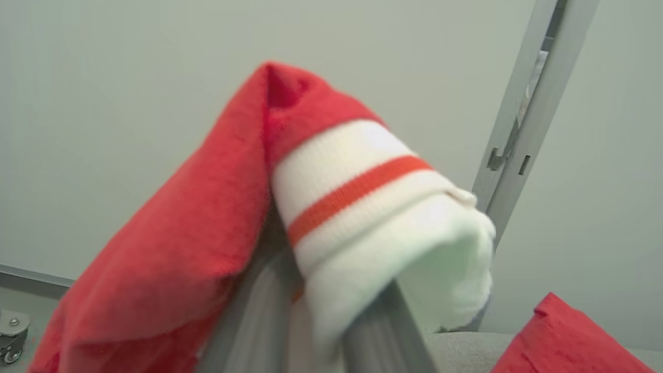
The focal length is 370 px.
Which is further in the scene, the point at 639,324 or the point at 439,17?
the point at 639,324

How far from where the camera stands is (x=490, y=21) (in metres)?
0.544

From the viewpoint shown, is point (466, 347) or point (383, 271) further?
point (466, 347)

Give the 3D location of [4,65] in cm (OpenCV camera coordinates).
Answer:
(-54.2, -19.8, 54.6)

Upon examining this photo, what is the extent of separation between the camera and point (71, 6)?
20.08 inches

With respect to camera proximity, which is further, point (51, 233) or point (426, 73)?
point (51, 233)

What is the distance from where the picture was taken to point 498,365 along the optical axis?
326mm

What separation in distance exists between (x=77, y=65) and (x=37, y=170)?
0.221 metres

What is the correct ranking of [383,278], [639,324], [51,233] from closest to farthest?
[383,278] → [51,233] → [639,324]

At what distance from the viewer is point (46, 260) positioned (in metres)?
0.702

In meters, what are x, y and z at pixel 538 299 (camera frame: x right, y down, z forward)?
(0.385, 0.210, 0.740)

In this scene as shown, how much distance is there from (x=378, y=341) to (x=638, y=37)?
0.706m

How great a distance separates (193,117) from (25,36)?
0.298 m

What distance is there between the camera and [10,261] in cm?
70.4

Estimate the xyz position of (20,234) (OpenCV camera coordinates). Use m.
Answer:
(-0.607, 0.097, 0.677)

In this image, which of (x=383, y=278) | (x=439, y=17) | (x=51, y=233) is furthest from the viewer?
(x=51, y=233)

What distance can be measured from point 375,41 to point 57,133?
559mm

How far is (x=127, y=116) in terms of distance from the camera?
0.588 m

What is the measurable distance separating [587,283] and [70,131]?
96.6 centimetres

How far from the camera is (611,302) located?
741 mm

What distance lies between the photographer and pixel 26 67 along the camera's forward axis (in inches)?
21.60

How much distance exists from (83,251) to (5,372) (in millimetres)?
229

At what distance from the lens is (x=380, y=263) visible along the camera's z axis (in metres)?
0.070
